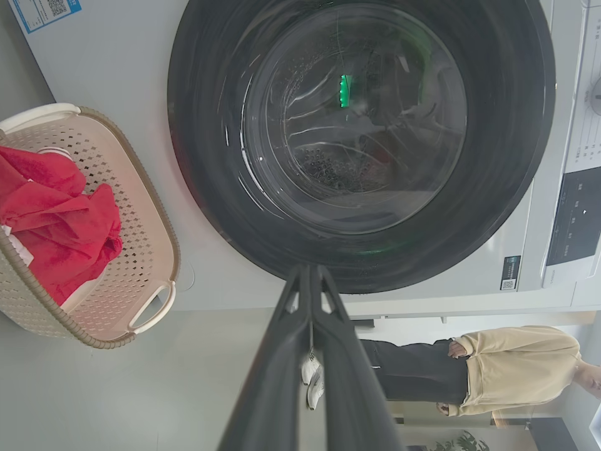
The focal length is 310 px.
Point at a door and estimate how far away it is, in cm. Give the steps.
Position in the image: (204, 156)
Opposite edges: (174, 146), (545, 146)
Size in pixels = 545 − 174 = 371 px
True size ≈ 48.8 cm
Depth = focal length × true size / size in pixels = 310 × 48.8 / 371 = 40.8 cm
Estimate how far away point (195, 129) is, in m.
0.43
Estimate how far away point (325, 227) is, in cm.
49.6
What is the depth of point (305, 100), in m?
0.45
